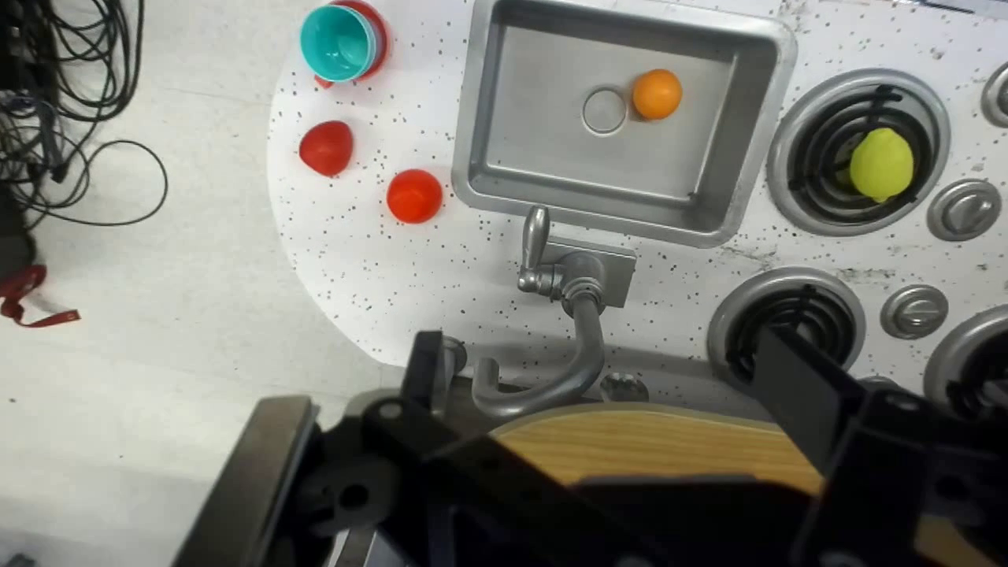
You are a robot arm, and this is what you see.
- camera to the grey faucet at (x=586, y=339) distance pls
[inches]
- 15.9 in from the camera.
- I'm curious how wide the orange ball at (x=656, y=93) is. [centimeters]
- That'd be about 4.1 cm.
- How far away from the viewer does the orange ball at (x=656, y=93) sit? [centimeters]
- I'd estimate 49.3 cm.
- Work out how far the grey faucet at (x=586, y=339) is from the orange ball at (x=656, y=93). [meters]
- 0.232 m
